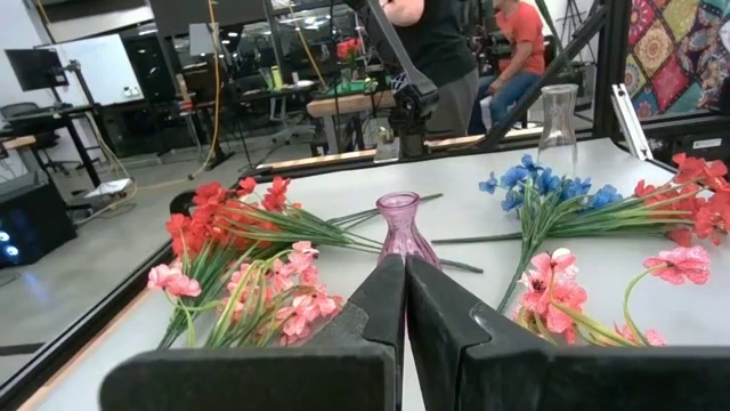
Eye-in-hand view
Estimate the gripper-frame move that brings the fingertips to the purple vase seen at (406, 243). The TCP reaches the purple vase seen at (406, 243) after a tool-frame translation of 2.2 centimeters to the right, 8.2 centimeters down and 19.4 centimeters forward.
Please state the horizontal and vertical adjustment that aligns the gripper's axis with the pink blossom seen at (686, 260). To line the gripper up with the pink blossom seen at (686, 260) in its own frame, it should move 21.6 centimeters to the right and 6.9 centimeters down.
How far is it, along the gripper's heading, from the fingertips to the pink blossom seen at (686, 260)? In the gripper's forward direction, the gap from the tips to the pink blossom seen at (686, 260) measures 13.7 centimeters.
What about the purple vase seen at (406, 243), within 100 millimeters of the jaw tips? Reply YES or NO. NO
